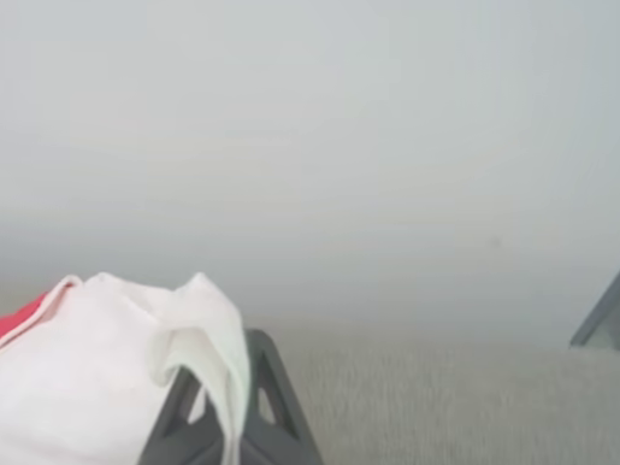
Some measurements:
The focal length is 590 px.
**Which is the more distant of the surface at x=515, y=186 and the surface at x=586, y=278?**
surface at x=586, y=278

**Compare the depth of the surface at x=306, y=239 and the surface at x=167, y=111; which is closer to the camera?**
surface at x=167, y=111

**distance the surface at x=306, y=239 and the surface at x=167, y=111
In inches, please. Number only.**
6.1

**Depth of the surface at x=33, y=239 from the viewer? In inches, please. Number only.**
20.0

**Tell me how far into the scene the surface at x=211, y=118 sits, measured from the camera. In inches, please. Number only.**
16.1

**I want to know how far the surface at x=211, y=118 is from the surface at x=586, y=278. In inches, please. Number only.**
12.7

